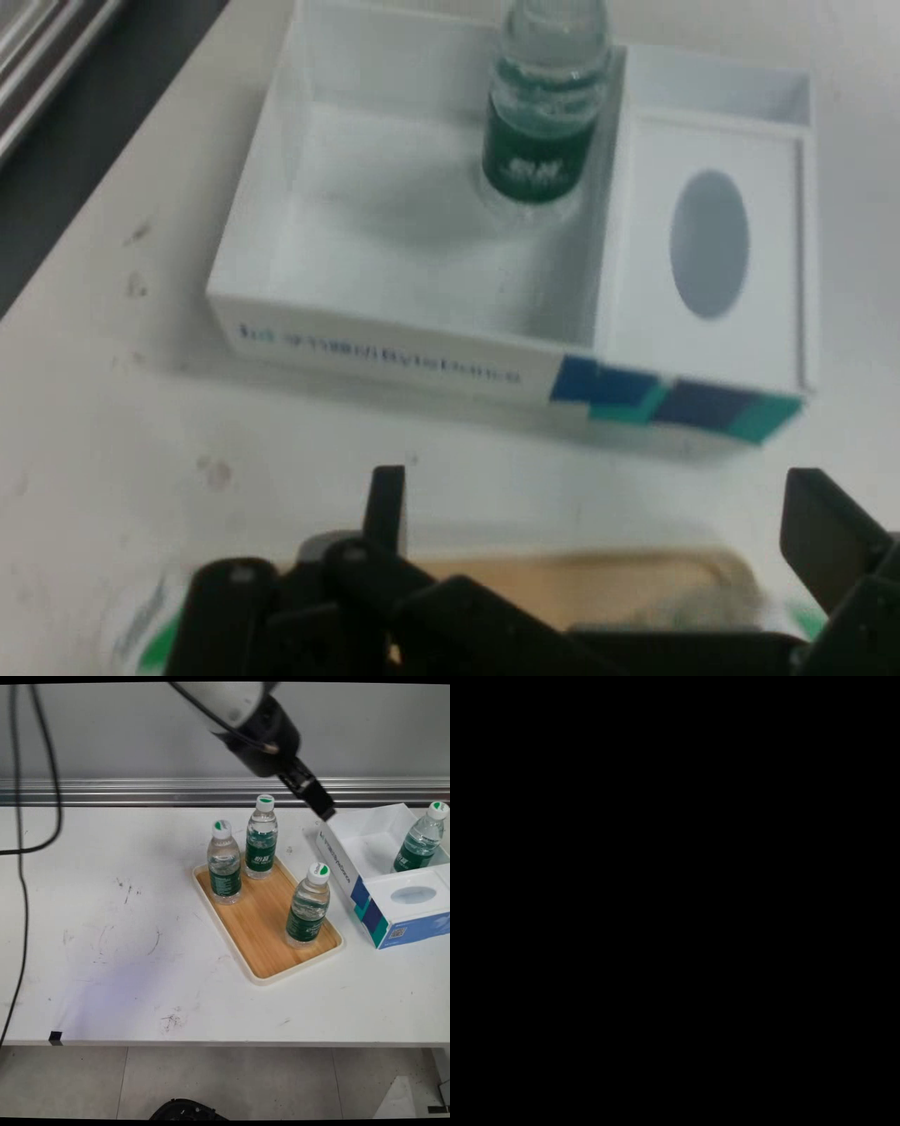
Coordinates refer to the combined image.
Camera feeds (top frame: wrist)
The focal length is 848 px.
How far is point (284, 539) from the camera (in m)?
0.428
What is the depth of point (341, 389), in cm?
46.4
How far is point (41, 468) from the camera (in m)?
0.439
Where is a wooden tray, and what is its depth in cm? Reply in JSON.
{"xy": [591, 581], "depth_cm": 42.3}
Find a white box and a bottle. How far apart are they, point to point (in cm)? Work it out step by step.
White box: pixel (408, 303), depth ≈ 48.5 cm
Bottle: pixel (546, 107), depth ≈ 43.4 cm
Difference in the image plane ≈ 12.2 cm
Depth difference = 48.5 − 43.4 = 5.1 cm
Total distance = √(difference in the image plane² + depth difference²) = √(12.2² + 5.1²) = 13.2 cm
